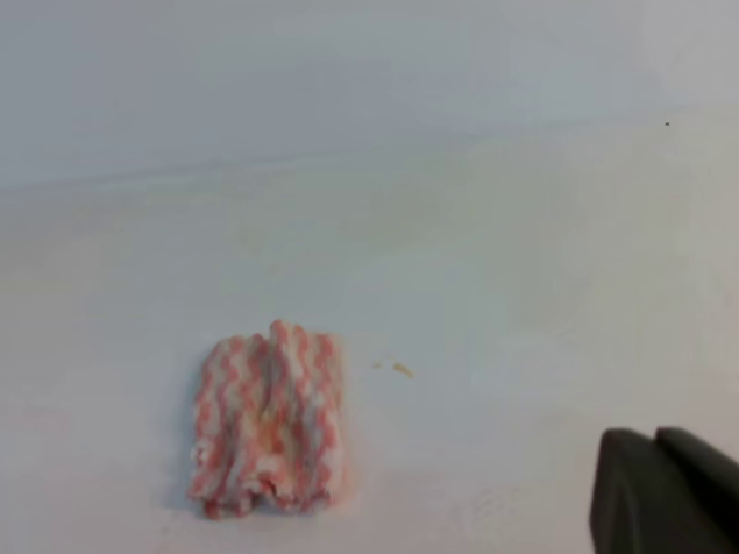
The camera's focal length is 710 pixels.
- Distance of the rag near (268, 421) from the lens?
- 335 mm
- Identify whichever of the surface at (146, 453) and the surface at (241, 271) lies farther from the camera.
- The surface at (241, 271)
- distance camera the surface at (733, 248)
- 429 mm
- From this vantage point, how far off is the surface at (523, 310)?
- 397 mm
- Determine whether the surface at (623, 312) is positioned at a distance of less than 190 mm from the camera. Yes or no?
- No
